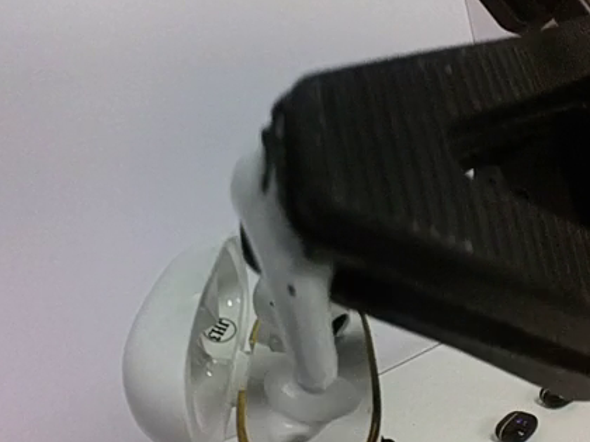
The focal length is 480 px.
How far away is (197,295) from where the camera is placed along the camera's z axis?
87 millimetres

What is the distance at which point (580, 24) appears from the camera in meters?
0.059

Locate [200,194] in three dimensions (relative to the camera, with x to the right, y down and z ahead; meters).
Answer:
(-0.129, -0.036, 0.639)

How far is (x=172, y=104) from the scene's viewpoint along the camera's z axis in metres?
0.614

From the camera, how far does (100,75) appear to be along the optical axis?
22.24 inches

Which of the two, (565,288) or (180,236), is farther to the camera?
(180,236)

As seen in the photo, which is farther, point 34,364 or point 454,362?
point 454,362

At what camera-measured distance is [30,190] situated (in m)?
0.533

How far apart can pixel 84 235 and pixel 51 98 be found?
17.8cm

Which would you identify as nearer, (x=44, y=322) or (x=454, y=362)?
(x=44, y=322)

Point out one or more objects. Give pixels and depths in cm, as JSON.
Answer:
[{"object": "tiny logo", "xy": [219, 333], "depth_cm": 8.9}]

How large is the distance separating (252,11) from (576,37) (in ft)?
2.210

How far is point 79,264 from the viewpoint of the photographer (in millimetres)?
565

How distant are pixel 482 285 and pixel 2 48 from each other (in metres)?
0.646

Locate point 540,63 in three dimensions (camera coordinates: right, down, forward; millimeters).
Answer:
(32, -21, 54)

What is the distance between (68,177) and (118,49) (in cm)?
17.9

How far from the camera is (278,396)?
7.6 cm

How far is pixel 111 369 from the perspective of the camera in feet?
1.928
